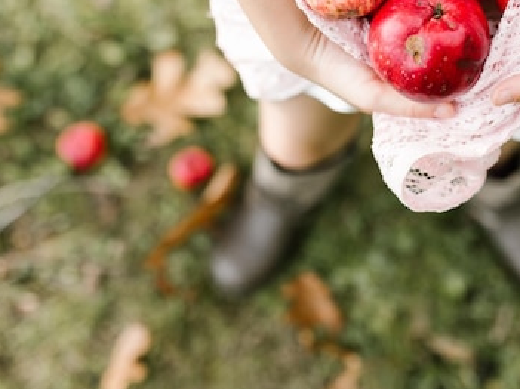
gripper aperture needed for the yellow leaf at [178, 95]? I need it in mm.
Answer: About 78 mm.
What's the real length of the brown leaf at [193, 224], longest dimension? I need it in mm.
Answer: About 128 mm.
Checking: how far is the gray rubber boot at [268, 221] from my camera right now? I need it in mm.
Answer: About 1107 mm.
